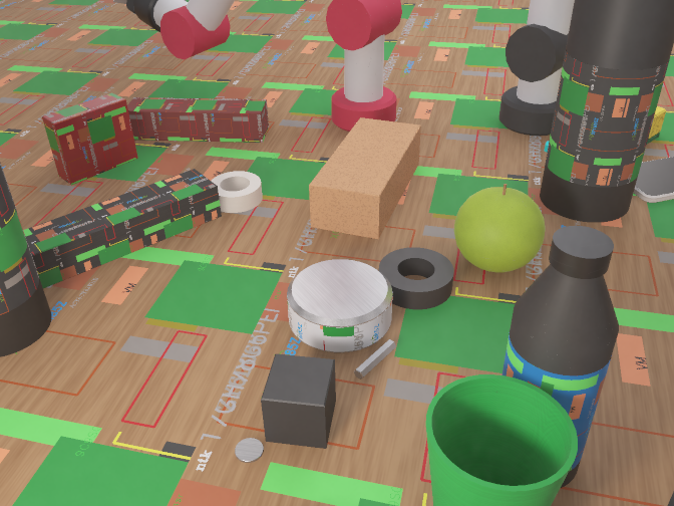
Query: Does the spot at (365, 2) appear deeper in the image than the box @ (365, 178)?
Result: yes
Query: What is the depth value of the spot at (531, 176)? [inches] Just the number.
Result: 30.0
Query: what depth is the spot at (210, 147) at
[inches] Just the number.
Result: 32.9
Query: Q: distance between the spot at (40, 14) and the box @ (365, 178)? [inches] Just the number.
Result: 38.4
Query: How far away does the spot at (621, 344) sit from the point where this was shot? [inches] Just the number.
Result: 21.3
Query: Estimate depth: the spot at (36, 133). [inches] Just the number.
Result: 34.6
